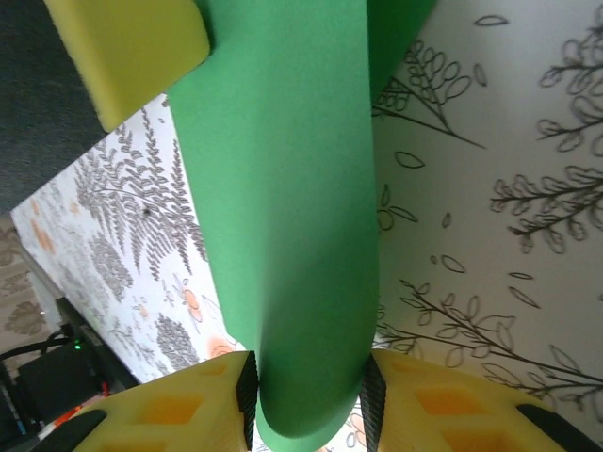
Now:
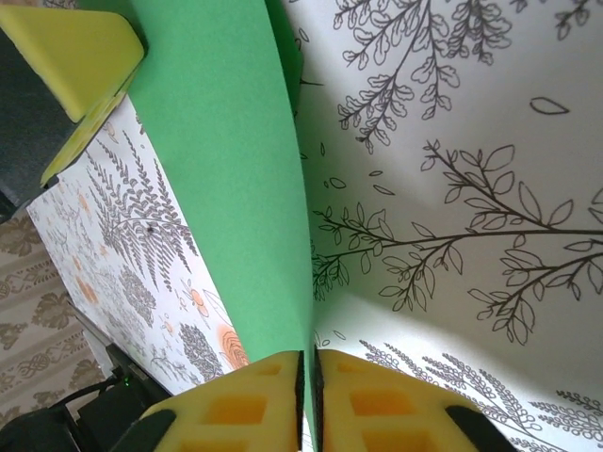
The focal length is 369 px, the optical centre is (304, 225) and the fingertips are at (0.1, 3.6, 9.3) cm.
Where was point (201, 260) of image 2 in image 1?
[207, 267]
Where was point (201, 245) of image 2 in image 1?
[212, 252]
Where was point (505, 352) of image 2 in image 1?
out of view
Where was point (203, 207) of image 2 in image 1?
[226, 217]
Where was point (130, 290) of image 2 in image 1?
[101, 258]
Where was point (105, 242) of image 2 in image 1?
[78, 200]
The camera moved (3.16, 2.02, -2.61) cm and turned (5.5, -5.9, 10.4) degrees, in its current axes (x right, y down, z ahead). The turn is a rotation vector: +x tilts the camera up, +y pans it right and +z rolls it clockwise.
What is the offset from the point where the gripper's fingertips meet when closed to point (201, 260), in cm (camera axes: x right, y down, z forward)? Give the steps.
In image 1: (207, 267)
Lens distortion: small
Corrected for the turn = (207, 267) rotated by (-5.5, 5.9, -10.4) degrees = (257, 315)
Disparity in x = 257 - 201 = 56 px
Pixels from centre = 257 - 304 = -47 px
Depth = (focal length * move right - pixels from centre * move ahead) / disparity = (369 * 3.16 - (-47) * (-2.61)) / 56 = (1166.04 - 122.67) / 56 = 1043.37 / 56 = 18.6 cm
Right of the camera = (x - centre x) * depth / focal length = (201 - 304) * 18.6 / 369 = -5.2 cm
Down from the camera = (y - centre y) * depth / focal length = (260 - 225) * 18.6 / 369 = 1.8 cm
From the fingertips = (right, down, depth) - fingertips = (-5.2, 1.8, 18.6) - (0.1, 3.6, 9.3) = (-5.3, -1.8, 9.3) cm
Would the fingertips close on that exact spot? no
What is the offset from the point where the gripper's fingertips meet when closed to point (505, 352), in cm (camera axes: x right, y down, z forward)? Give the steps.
In image 1: out of view, so can't triangulate
Depth ~ 8.4 cm
Right of the camera = (x - centre x) * depth / focal length = (505 - 304) * 8.4 / 369 = 4.6 cm
Down from the camera = (y - centre y) * depth / focal length = (352 - 225) * 8.4 / 369 = 2.9 cm
From the fingertips = (right, down, depth) - fingertips = (4.6, 2.9, 8.4) - (0.1, 3.6, 9.3) = (4.5, -0.7, -0.9) cm
Would the fingertips close on that exact spot? maybe
